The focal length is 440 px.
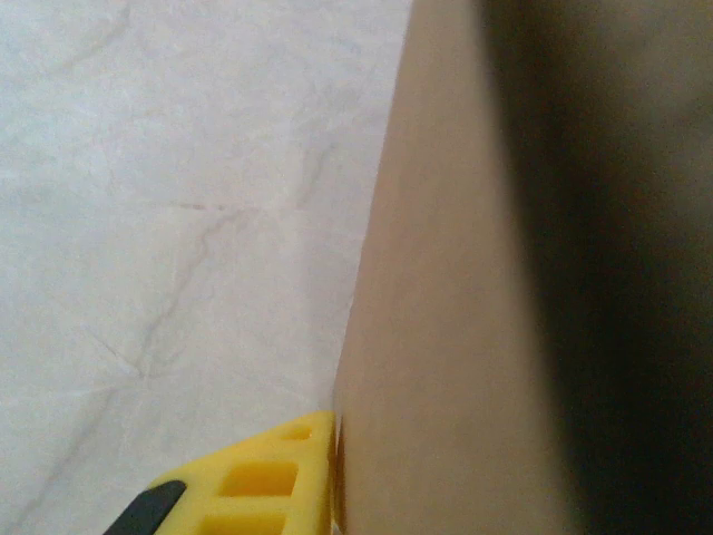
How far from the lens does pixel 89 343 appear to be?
145 millimetres

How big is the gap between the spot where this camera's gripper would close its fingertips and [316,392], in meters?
0.05

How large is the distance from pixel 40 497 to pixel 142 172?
4.75 inches

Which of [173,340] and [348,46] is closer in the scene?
[173,340]

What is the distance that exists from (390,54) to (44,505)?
9.50 inches

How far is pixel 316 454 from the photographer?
0.07 meters

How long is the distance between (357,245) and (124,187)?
0.321 ft

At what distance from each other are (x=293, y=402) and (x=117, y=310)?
0.229 ft

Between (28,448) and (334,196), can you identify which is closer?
(28,448)

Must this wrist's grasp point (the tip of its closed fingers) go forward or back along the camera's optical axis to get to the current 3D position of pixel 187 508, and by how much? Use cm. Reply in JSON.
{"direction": "back", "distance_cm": 3.6}

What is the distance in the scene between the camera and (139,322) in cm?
15.1

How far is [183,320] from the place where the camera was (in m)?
0.15

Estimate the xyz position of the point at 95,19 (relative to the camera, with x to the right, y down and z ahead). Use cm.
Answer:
(-13.3, -13.0, 22.6)

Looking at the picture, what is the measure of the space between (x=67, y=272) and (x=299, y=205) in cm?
8.9

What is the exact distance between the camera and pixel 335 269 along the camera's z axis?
0.552ft

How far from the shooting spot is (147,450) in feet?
0.43

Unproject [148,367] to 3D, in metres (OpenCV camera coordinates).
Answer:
(-0.066, 0.032, 0.144)

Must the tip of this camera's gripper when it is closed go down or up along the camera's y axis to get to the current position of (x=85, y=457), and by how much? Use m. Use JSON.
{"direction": "down", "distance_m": 0.021}

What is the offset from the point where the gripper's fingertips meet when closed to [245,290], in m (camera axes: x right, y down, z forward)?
(-0.039, -0.027, 0.068)

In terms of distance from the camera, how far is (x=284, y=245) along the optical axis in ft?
0.56

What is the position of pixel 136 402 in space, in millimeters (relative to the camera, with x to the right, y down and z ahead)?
(-68, 42, 138)

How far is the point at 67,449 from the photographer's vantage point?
13.0cm

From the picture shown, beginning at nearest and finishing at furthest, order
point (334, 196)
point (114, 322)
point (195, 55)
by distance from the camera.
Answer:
point (114, 322), point (334, 196), point (195, 55)

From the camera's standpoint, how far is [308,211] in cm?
18.0

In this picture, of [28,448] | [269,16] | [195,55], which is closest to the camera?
[28,448]

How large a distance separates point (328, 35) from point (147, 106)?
0.10 metres

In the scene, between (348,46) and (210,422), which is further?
(348,46)
